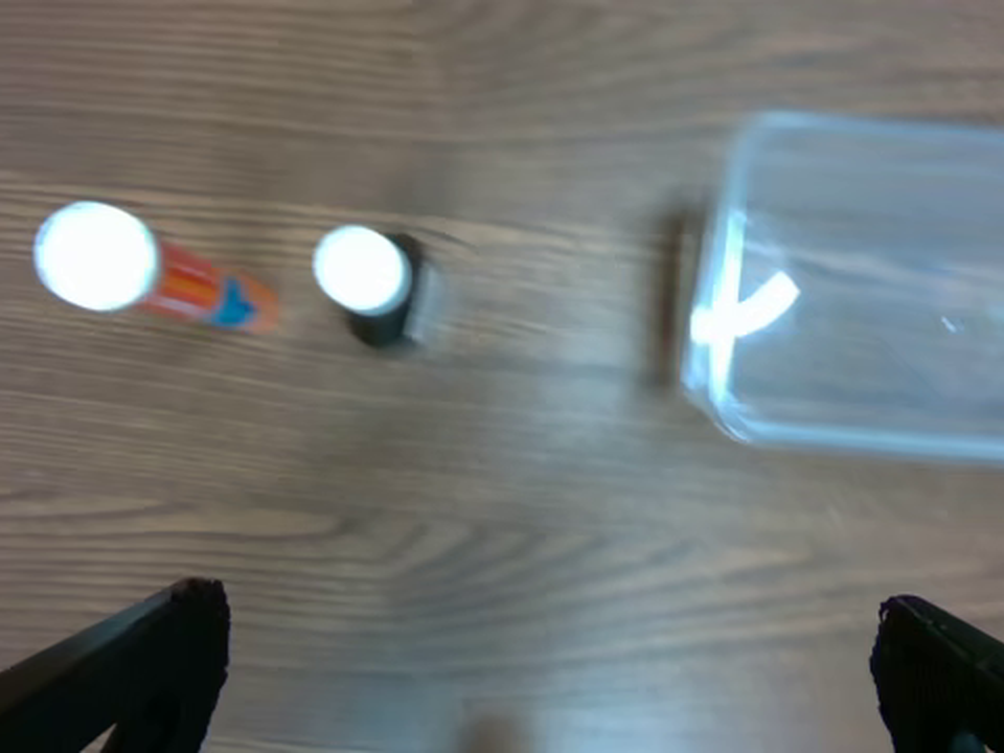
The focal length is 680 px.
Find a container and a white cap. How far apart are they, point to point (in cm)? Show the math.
Container: pixel (952, 291), depth ~ 36.8 cm
White cap: pixel (97, 249), depth ~ 21.9 cm
Difference in the image plane ~ 36.7 cm
Depth difference = 36.8 - 21.9 = 14.9 cm
Straight-line distance = sqrt(difference in the image plane**2 + depth difference**2) = sqrt(36.7**2 + 14.9**2) = 39.6 cm
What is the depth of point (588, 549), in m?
0.358
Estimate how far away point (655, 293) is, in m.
0.362
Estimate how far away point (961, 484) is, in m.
0.367
